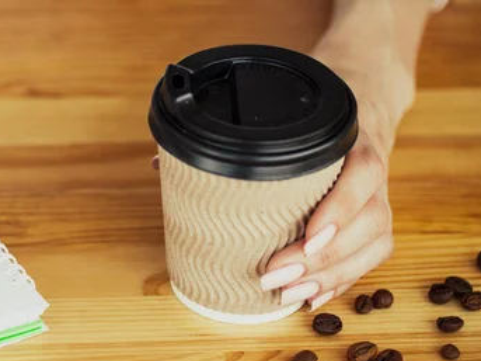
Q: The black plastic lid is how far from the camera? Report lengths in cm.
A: 63.5
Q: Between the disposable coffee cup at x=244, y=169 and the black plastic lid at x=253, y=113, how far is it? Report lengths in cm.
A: 3.0
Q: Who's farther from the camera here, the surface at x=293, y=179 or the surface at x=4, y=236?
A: surface at x=4, y=236
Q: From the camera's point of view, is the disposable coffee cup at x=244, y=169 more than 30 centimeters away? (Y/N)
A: Y
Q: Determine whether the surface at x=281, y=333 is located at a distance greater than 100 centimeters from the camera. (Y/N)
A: N
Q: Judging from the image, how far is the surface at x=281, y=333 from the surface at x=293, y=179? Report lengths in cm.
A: 10.0
